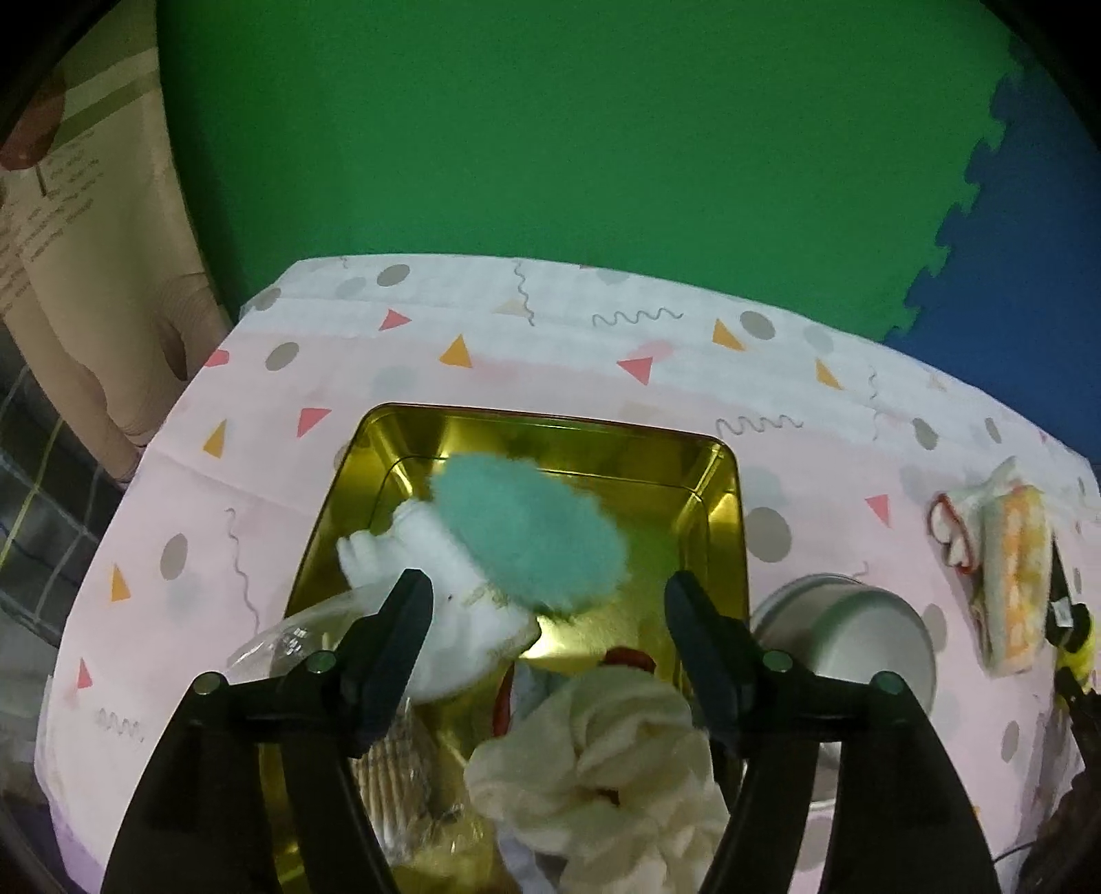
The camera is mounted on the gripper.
[request] Planning a pinch grasp on the fluffy teal pom-pom: how wide is it?
[reply] 5.2 cm
[request] Straight-line distance, the fluffy teal pom-pom at 544,541 to the gold metal tray at 667,485?
[reply] 8.4 cm
[request] What's your best estimate of how long the fluffy teal pom-pom is?
[reply] 8.1 cm
